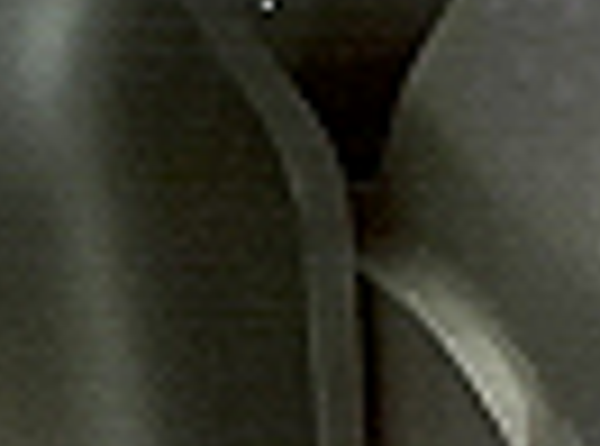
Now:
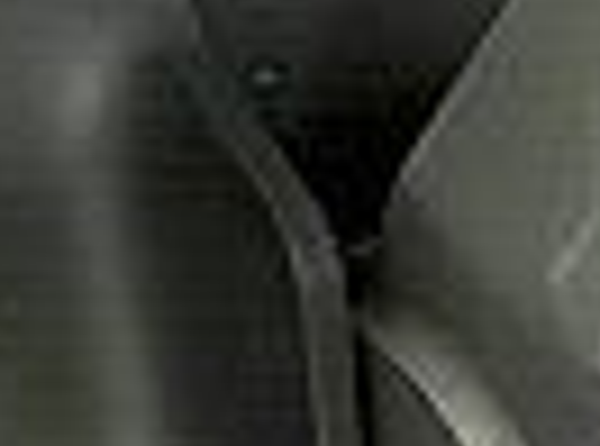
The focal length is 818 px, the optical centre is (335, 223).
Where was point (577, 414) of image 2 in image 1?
out of view
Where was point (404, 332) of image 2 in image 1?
[415, 270]
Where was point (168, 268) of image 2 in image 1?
[152, 200]
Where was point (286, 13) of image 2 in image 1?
out of view
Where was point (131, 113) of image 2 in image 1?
[116, 25]
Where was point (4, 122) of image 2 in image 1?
out of view
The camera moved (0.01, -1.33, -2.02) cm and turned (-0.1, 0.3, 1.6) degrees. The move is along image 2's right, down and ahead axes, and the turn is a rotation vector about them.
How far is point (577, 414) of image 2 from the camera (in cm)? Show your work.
In image 1: out of view, so can't triangulate
Depth by eye ~ 14.5 cm
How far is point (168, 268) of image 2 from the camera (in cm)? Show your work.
In image 1: (152, 200)
Lens distortion: small
Without the rotation = (152, 200) rotated by (0.1, -0.3, -1.6) degrees = (147, 204)
Parallax in y = 204 - 268 = -64 px
Pixels from centre = 204 - 223 = -19 px
Depth = (focal length * move down - pixels from centre * move ahead) / parallax = (818 * (-1.33) - (-19) * (-2.02)) / (-64) = (-1087.94 - 38.38) / (-64) = -1126.32 / (-64) = 17.6 cm
